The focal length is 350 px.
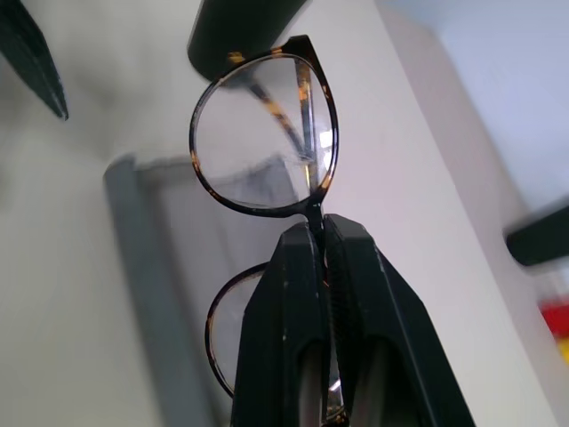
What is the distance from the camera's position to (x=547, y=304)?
0.46 metres

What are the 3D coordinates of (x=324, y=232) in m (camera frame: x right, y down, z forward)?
(0.012, 0.005, 0.093)

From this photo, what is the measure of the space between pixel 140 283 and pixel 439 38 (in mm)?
731

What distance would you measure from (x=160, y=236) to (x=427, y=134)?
0.42 metres

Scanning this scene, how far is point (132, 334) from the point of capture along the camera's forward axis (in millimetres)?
178

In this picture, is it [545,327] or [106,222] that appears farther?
[545,327]

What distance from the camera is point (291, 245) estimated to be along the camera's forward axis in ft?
0.26

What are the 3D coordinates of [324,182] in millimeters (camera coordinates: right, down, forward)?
(14, -10, 114)

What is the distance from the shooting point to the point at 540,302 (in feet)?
1.49

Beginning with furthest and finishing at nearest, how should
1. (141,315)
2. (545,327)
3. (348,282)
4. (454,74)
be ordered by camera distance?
(454,74), (545,327), (141,315), (348,282)

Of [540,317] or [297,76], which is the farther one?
[540,317]

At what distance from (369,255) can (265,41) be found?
0.24 m

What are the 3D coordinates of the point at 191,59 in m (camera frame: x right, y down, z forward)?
(-0.071, -0.124, 0.282)

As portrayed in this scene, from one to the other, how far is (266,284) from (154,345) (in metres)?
0.14

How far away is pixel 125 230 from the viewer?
19.9 cm

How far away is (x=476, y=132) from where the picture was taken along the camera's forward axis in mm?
616

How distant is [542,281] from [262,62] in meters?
0.54

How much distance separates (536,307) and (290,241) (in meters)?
0.50

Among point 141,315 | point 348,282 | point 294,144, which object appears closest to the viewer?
point 348,282

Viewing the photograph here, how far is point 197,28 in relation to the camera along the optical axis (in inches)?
10.34

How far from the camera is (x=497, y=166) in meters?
0.58

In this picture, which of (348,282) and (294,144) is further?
(294,144)

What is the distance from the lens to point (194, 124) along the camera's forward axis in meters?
0.12
